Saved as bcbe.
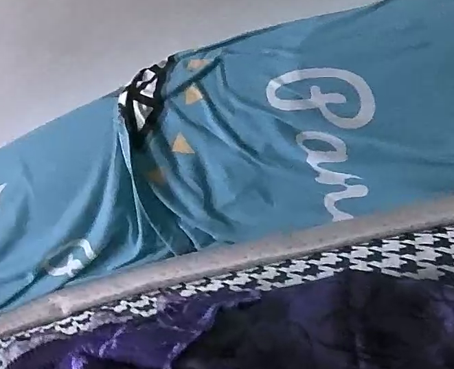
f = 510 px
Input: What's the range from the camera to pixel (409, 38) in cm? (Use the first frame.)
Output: 38.0cm
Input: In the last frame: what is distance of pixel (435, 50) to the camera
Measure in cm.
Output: 37.4cm
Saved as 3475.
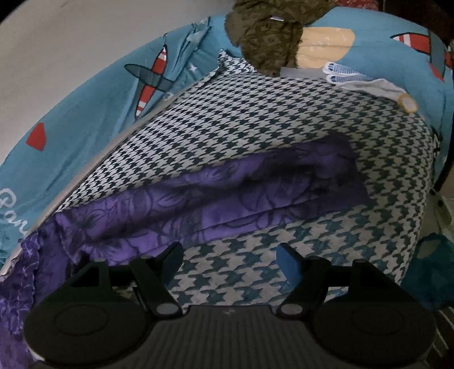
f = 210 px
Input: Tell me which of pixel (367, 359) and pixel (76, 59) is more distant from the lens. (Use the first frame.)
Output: Pixel (76, 59)
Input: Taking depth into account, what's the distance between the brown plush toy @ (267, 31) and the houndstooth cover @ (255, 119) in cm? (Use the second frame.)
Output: 20.8cm
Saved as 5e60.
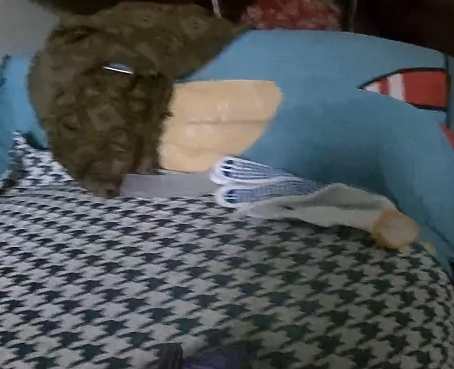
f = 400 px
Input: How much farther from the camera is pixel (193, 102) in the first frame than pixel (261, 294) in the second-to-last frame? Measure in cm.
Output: 27.6cm
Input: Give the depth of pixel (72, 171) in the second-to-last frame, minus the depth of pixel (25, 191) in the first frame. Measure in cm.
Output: -13.6cm
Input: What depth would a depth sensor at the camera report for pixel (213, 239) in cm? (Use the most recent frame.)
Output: 33.2cm
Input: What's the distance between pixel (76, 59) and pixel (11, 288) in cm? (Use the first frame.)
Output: 26.2cm
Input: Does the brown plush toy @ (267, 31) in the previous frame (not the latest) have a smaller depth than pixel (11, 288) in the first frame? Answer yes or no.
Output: Yes
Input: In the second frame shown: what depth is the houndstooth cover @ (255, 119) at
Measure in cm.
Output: 31.5cm
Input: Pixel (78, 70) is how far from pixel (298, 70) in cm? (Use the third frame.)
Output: 20.9cm
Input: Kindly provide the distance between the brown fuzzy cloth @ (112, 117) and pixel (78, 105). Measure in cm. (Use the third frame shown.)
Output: 3.8cm
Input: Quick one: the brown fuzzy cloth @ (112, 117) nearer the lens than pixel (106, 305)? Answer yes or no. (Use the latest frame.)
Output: No
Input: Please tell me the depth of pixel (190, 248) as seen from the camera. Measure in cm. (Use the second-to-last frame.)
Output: 21.3cm
